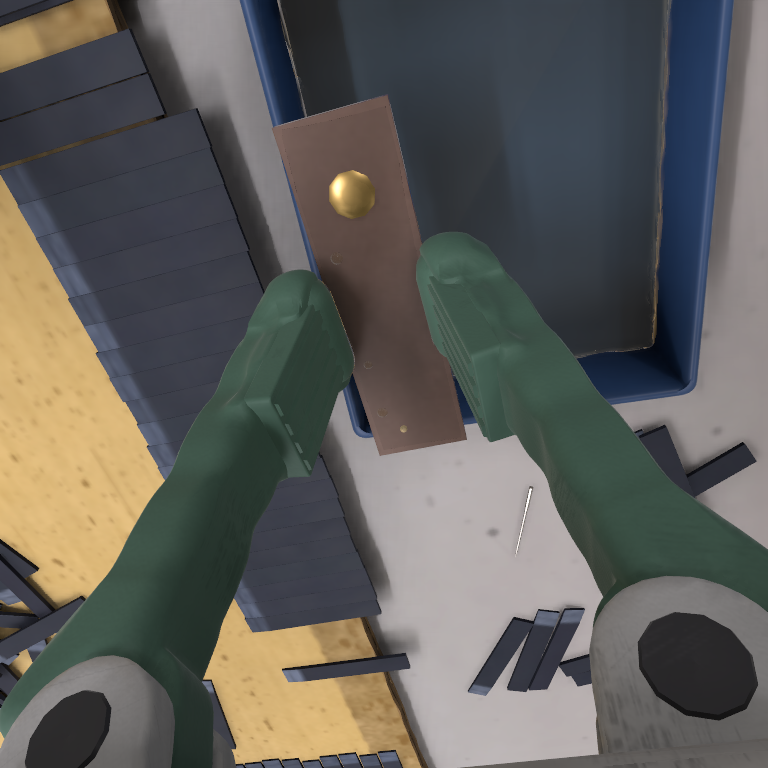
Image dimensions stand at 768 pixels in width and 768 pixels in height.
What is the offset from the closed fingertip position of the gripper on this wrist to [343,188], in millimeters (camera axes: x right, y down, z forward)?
(-8, -23, -13)

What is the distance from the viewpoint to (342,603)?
0.247 meters

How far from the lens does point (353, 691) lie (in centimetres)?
28.2

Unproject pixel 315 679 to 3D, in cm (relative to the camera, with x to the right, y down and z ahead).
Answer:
(-3.3, 14.1, 27.5)

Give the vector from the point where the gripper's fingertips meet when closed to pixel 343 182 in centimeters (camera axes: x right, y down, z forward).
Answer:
(-0.8, -2.5, -1.4)

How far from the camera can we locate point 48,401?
7.88 inches

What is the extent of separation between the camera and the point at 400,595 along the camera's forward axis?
257mm

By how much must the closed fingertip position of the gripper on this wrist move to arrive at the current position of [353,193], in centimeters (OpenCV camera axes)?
(-0.6, -2.3, -1.3)

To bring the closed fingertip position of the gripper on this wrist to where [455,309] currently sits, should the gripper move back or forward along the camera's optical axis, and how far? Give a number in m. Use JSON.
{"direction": "back", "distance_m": 0.028}

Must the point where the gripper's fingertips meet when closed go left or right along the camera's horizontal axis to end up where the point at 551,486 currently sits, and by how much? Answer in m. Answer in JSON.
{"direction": "right", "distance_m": 0.026}

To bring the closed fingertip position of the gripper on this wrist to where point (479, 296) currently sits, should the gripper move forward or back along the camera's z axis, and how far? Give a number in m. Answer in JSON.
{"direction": "back", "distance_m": 0.027}

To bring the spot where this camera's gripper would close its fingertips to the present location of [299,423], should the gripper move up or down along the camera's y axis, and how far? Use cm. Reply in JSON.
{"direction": "down", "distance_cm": 2.5}

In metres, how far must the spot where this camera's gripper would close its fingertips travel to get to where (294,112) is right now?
0.056

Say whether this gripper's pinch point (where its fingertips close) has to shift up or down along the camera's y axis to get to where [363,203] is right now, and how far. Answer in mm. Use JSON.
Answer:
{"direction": "up", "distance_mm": 21}

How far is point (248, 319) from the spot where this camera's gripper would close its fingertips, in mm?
62

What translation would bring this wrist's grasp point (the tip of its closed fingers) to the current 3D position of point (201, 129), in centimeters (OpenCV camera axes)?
(-4.8, -4.9, 1.8)

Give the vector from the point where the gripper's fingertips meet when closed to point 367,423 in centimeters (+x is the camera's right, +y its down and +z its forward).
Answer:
(-0.5, 3.0, 4.4)
